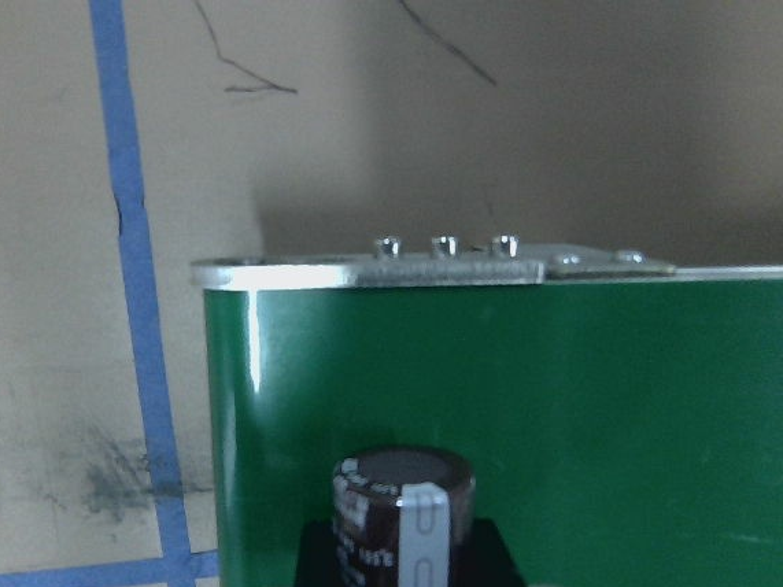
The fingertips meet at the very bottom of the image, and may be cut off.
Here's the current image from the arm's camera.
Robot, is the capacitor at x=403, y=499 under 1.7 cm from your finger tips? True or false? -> false
